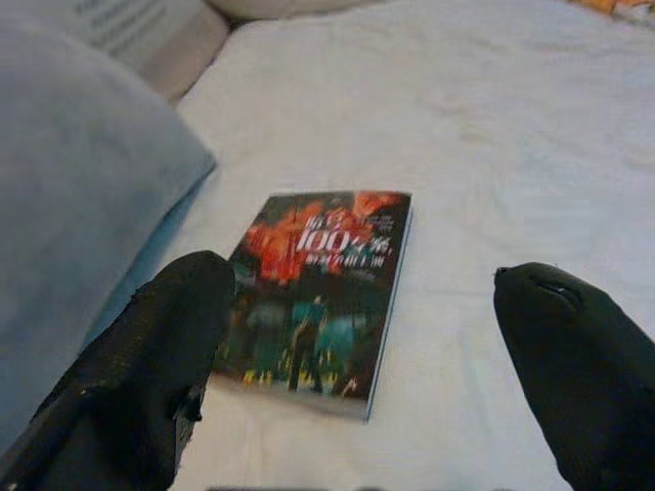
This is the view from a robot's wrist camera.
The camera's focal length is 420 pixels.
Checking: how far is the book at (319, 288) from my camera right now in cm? 31.1
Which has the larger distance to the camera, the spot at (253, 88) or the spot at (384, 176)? spot at (253, 88)
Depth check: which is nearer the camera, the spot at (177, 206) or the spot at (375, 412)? spot at (375, 412)
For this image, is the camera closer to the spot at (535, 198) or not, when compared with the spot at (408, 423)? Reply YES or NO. NO
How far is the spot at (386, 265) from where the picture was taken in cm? 31.5
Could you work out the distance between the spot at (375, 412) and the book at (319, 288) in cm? 9.9
